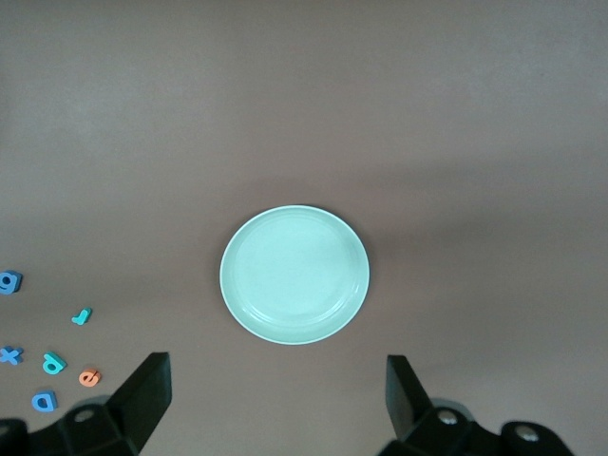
The point at (107, 19) and the point at (308, 47): distance?
[a] 11 cm [b] 23 cm
[b] 23 cm
The point at (107, 19) is further than the point at (121, 412) by how much?
[a] 50 cm [b] 30 cm [c] 83 cm
[b] 30 cm
how far is it the point at (387, 349) to the point at (518, 97)
[a] 81 cm [b] 39 cm
[b] 39 cm
Which of the point at (387, 349) and the point at (308, 47) is at the greater distance from the camera?
[a] the point at (308, 47) [b] the point at (387, 349)
[b] the point at (387, 349)
How far is the point at (526, 152) located from the point at (389, 222)?
[a] 11 cm [b] 20 cm
[b] 20 cm
Report the depth value at the point at (526, 152).
[a] 94 cm [b] 48 cm
[b] 48 cm
Along the viewing direction, how far away is the point at (389, 222)?
[a] 31 cm [b] 50 cm [c] 79 cm [d] 127 cm
[b] 50 cm
